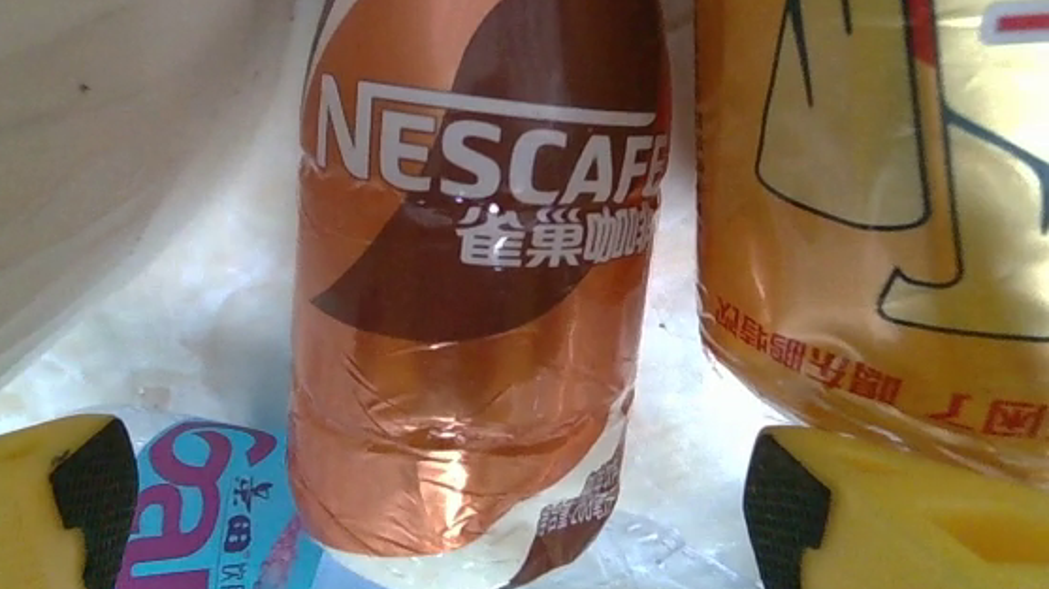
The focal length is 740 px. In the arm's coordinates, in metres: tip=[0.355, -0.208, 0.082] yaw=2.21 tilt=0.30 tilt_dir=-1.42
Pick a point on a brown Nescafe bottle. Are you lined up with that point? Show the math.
Brown Nescafe bottle: at (486, 132)
Going straight down, the gripper lands at: (451, 431)
Offset right in the picture ~ 0.003 m
Offset up in the picture ~ 0.041 m
Picture right, in the arm's axes = (cos(yaw), sin(yaw)) = (cos(2.21), sin(2.21)) = (-0.597, 0.803)
Picture up, in the arm's axes = (-sin(yaw), cos(yaw)) = (-0.803, -0.597)
Move = offset right * picture right + offset up * picture up = 0.003 * (-0.597, 0.803) + 0.041 * (-0.803, -0.597) = (-0.035, -0.022) m
Target = tip + move = (0.355, -0.208) + (-0.035, -0.022) = (0.320, -0.230) m
Distance to move = sqrt((-0.035)**2 + (-0.022)**2) = 0.041 m
Lined up (within 0.02 m)? 0.041 >= 0.02, so no
